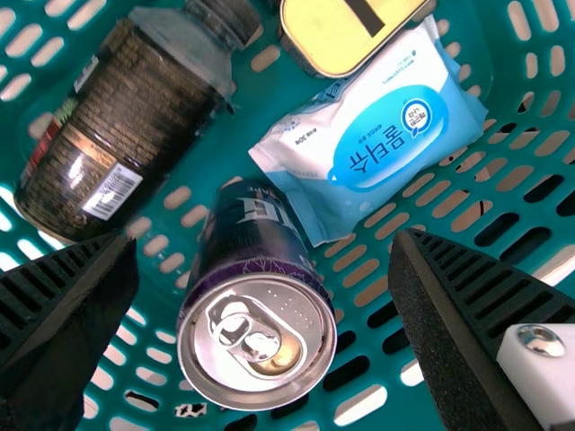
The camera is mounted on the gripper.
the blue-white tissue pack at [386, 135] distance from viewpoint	20.6 cm
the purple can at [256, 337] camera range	11.8 cm
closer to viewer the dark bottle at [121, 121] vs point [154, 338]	The dark bottle at [121, 121]
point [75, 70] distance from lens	22.2 cm
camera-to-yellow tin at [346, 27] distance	19.3 cm
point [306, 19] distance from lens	18.9 cm
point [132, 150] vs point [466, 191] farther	Point [466, 191]
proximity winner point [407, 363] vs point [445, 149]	Point [407, 363]
